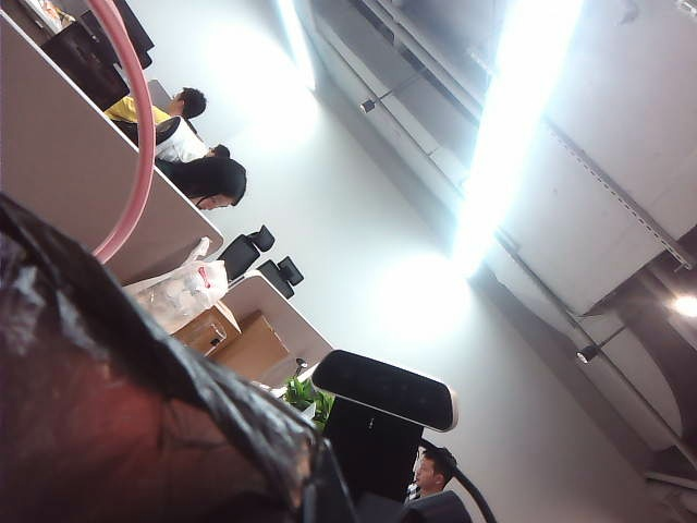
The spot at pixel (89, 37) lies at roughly 309 centimetres from the camera.
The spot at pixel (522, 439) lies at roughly 441 centimetres from the camera.
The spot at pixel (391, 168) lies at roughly 525 centimetres from the camera.
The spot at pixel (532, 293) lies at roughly 447 centimetres from the camera.
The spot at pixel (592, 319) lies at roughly 400 centimetres from the camera.
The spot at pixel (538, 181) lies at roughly 334 centimetres from the camera.
